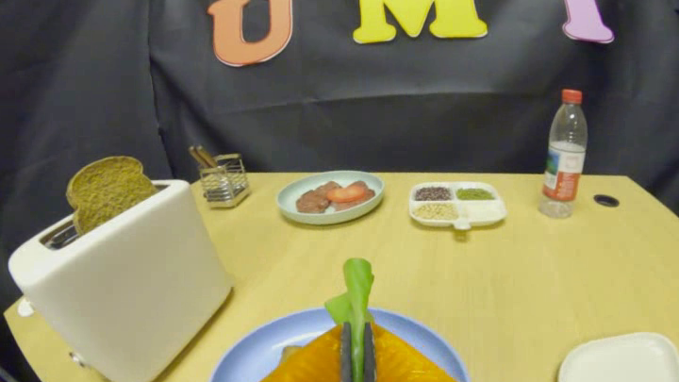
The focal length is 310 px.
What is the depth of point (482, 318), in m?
0.278
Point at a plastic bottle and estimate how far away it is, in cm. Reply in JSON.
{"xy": [570, 128], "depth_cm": 39.4}
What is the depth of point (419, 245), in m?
0.429
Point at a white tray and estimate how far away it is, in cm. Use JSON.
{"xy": [481, 213], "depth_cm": 47.5}
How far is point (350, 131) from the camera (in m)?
0.829
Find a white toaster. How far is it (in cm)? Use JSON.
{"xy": [124, 284], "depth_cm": 17.8}
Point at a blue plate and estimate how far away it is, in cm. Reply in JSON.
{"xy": [251, 359], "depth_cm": 22.3}
